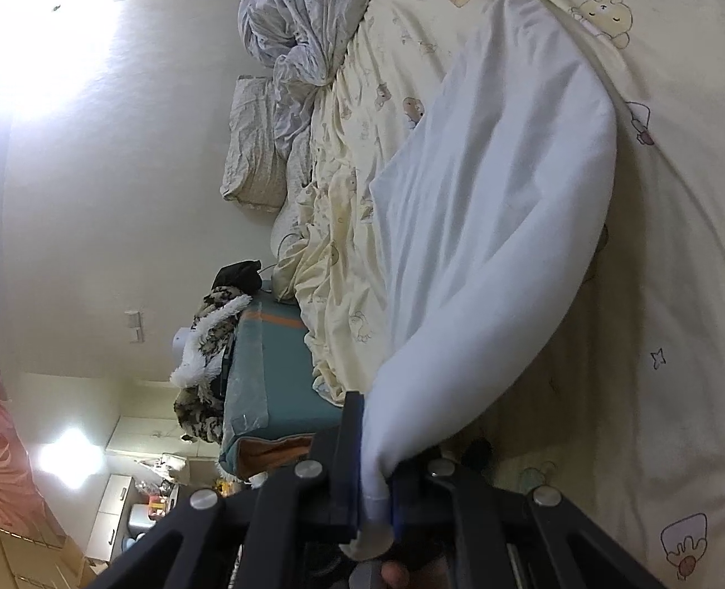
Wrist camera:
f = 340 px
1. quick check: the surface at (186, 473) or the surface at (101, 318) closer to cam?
The surface at (101, 318).
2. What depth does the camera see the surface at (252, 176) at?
4.6 ft.
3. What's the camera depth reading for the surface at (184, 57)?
4.1 ft.
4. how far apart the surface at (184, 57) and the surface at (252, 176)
2.7 ft.
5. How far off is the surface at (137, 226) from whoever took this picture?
4.5 ft.
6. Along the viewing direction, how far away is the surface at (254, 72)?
4.5 ft.
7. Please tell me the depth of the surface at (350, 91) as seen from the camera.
2.4 ft.
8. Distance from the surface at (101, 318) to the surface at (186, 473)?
5.9 ft.
